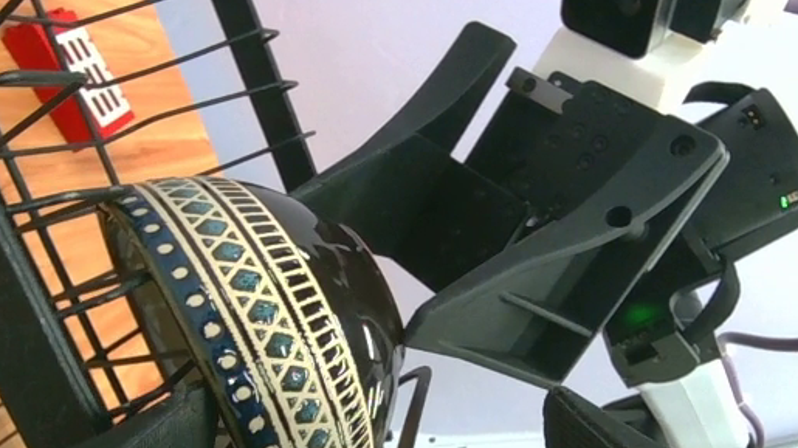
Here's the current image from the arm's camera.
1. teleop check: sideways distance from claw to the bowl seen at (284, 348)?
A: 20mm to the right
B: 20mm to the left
B
